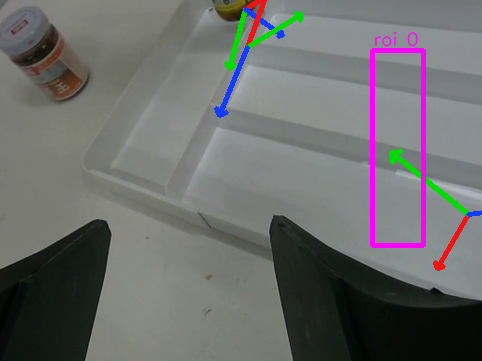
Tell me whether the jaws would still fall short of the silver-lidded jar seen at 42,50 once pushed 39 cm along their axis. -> No.
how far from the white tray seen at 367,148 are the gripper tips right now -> 21.2 cm.
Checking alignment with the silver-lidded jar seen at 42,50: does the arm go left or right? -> Left.
